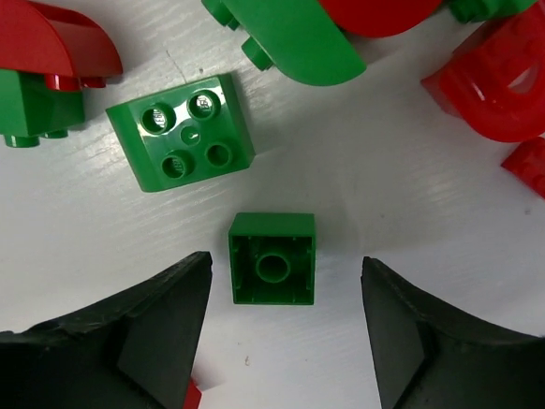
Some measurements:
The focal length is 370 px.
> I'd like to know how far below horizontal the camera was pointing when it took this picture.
Approximately 69 deg.
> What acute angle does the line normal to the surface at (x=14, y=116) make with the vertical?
Approximately 3 deg.
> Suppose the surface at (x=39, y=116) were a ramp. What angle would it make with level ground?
Approximately 80 deg.
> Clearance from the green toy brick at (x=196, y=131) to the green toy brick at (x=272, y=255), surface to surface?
Approximately 0.8 inches.
